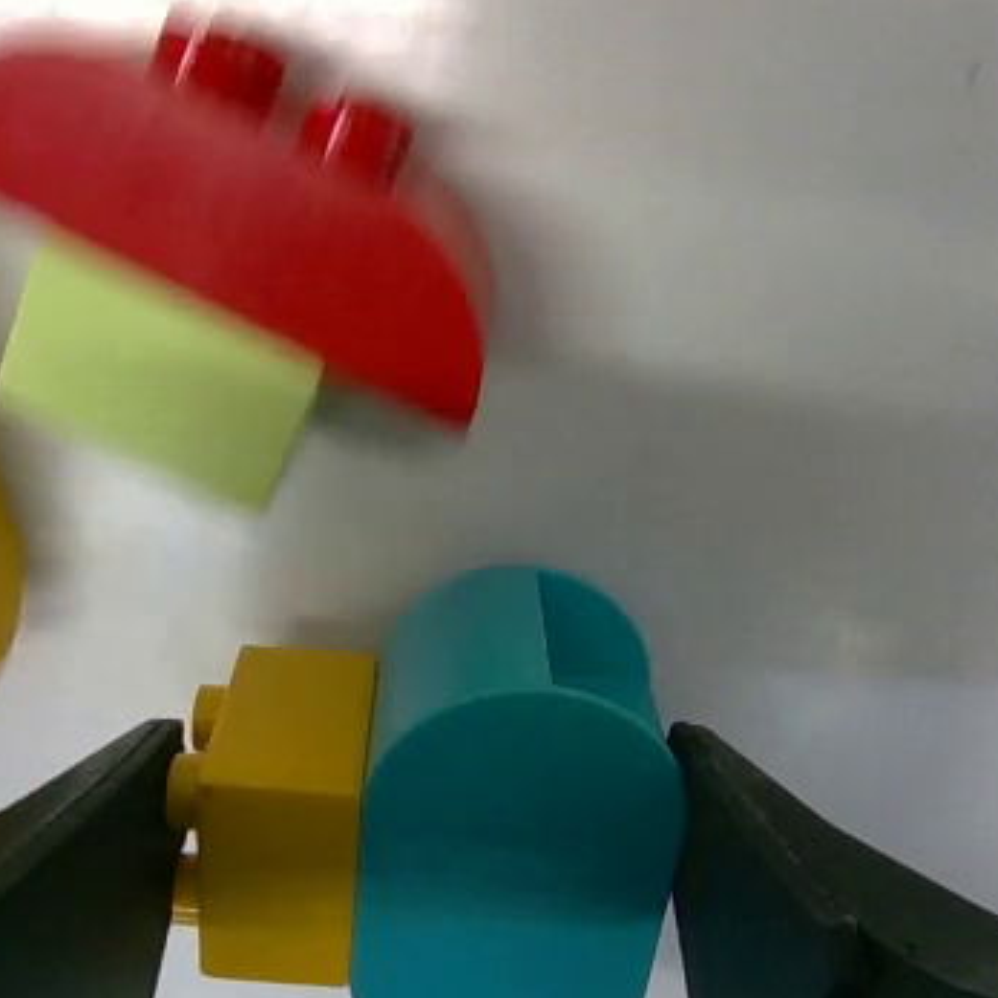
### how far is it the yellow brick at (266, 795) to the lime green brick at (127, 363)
about 50 millimeters

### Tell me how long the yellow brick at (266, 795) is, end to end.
about 43 millimeters

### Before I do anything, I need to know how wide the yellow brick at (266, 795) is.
about 23 millimeters

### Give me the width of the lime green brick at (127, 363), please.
about 19 millimeters

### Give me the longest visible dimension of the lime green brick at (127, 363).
about 32 millimeters

